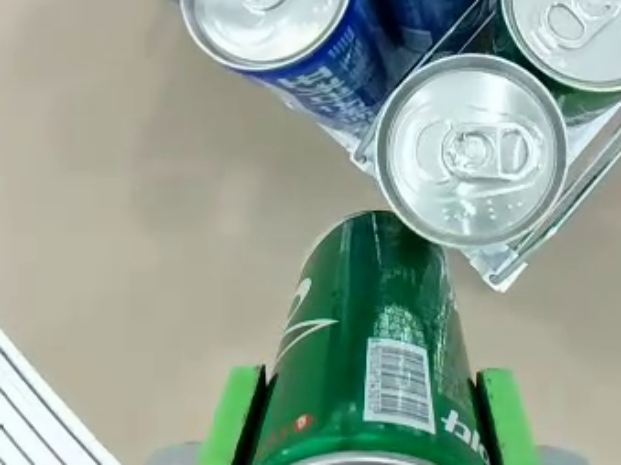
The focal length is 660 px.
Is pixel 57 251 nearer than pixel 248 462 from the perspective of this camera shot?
No

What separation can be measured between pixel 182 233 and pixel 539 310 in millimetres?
186

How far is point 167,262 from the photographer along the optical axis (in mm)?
346

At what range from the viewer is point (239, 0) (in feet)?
0.606

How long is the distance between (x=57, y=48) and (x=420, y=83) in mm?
267

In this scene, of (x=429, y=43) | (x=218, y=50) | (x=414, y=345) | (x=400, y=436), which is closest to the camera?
(x=400, y=436)

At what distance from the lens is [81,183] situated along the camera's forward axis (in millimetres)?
357

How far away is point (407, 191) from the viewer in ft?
0.582

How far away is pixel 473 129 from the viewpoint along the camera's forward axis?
0.557ft

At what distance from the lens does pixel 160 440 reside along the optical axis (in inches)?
13.85

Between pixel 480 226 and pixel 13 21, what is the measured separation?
32.8 cm

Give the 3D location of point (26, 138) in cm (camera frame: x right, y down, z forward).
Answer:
(-17.0, -5.5, 36.6)

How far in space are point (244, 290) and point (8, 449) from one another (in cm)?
35.9

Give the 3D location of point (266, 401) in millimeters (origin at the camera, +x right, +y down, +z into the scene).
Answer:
(-9, 35, 132)

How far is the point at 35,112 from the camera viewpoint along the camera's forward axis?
1.194 feet

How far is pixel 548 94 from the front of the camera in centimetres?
16.3

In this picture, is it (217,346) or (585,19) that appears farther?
(217,346)

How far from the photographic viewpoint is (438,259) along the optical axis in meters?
0.188

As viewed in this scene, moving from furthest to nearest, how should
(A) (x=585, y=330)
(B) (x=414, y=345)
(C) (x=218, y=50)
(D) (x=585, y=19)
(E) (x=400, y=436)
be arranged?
(A) (x=585, y=330) → (C) (x=218, y=50) → (D) (x=585, y=19) → (B) (x=414, y=345) → (E) (x=400, y=436)

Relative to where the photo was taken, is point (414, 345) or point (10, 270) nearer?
point (414, 345)

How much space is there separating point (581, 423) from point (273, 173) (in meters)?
0.200

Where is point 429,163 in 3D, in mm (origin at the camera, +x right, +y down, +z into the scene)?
(32, -18, 174)

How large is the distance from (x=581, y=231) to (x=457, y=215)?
5.95 inches
